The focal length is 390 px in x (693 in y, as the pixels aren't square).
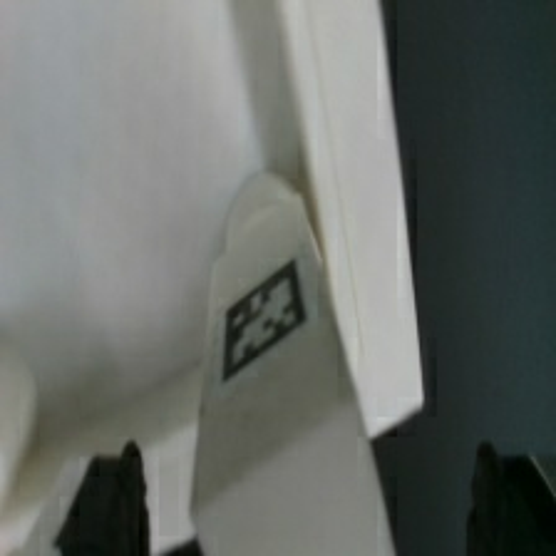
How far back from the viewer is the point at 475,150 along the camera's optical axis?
159 mm

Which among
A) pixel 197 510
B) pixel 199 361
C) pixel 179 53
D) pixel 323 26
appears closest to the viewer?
pixel 197 510

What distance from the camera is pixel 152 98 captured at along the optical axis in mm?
140

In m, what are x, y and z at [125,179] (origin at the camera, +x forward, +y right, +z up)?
(0.145, -0.058, 0.019)

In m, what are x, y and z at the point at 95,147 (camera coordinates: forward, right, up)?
(0.142, -0.067, 0.025)

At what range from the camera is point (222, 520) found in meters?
0.07

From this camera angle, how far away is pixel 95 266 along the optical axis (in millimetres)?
151

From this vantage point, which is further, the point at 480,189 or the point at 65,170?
the point at 480,189

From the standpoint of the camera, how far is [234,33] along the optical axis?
138mm

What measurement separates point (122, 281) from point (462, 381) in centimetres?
15.1

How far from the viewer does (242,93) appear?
5.62 inches

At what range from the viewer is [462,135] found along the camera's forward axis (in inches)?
6.20

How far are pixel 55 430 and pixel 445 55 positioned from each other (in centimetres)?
17.7

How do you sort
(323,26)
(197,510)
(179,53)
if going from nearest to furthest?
(197,510) → (323,26) → (179,53)

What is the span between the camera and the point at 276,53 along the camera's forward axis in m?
0.14

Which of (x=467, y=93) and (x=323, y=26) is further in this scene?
(x=467, y=93)

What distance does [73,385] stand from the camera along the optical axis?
15.9 centimetres

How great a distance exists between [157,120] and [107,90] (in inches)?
0.68

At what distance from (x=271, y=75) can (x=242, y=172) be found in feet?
0.07

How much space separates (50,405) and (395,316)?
138 mm

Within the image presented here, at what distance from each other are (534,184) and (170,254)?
0.15 metres

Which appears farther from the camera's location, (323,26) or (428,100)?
(428,100)

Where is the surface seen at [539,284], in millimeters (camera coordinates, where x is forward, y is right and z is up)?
(176, 116, -3)
